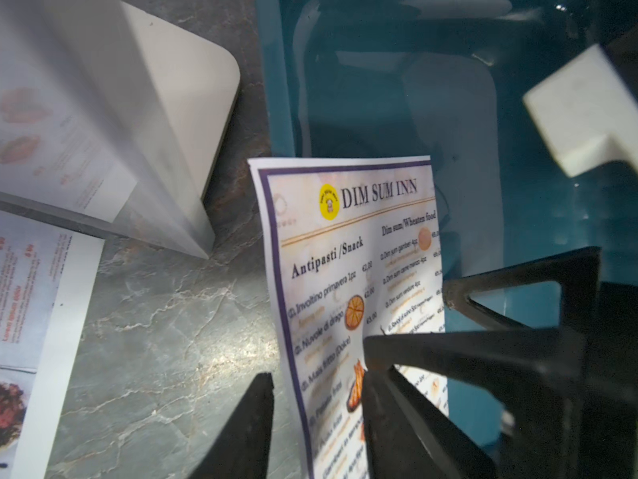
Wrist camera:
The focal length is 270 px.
1. What's the range from the camera to the point at [40, 284]? I need it in cm.
Roughly 14.0 cm.
2. Estimate how far from the lens the point at [501, 24] is. I need it in cm.
Roughly 17.6 cm.
3. I'd like to know which is nearer the camera: the point at [344, 288] or the point at [485, 66].
The point at [344, 288].
4. The point at [485, 66] from the point at [145, 237], distance? I need it in cm.
Roughly 23.6 cm.
5. How far off is the point at [231, 201] from the point at [24, 418]? I need it in cm.
Roughly 16.0 cm.
6. Camera-to-point at [145, 237] range? I need it in cm.
Roughly 15.0 cm.
7. If I'm looking through this camera, how far away is the point at [231, 201]? I need it in cm.
Roughly 15.8 cm.
8. How far is the point at [24, 418] from me, looking through this camera? I need it in cm.
Roughly 14.6 cm.
